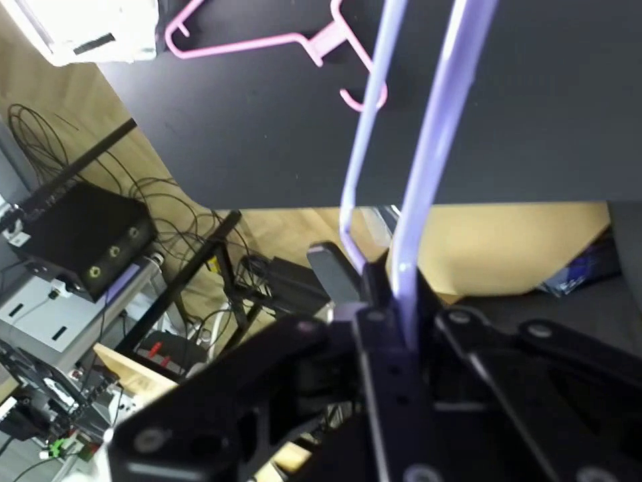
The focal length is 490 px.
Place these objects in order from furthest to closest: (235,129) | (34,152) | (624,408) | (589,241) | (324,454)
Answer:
(34,152) → (589,241) → (235,129) → (624,408) → (324,454)

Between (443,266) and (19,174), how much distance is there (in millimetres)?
2671

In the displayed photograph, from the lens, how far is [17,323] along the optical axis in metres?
2.47

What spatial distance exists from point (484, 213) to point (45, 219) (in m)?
2.32

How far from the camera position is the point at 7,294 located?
262.9cm

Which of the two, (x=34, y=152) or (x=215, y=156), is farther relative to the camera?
(x=34, y=152)

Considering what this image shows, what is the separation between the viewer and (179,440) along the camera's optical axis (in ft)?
0.27

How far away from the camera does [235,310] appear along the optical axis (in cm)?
243.0

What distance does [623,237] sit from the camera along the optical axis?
2.015ft

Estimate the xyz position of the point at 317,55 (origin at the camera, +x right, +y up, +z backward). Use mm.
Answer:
(-3, 191, -507)

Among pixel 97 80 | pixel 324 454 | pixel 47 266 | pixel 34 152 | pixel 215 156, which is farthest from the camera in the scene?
pixel 34 152

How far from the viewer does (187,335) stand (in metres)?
3.21

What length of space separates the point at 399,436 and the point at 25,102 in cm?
284.3

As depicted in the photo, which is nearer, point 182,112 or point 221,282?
point 182,112

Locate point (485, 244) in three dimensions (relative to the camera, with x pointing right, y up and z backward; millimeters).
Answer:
(300, -7, -906)

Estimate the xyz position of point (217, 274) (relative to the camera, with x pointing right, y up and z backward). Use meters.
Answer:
(-0.576, -0.187, -2.693)

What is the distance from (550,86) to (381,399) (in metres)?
0.42

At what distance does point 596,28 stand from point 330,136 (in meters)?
0.28

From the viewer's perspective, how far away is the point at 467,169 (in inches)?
20.67

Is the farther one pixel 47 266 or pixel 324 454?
pixel 47 266

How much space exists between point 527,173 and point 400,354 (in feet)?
1.46

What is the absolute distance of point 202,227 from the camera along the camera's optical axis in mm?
2418

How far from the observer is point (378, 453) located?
2.94 inches
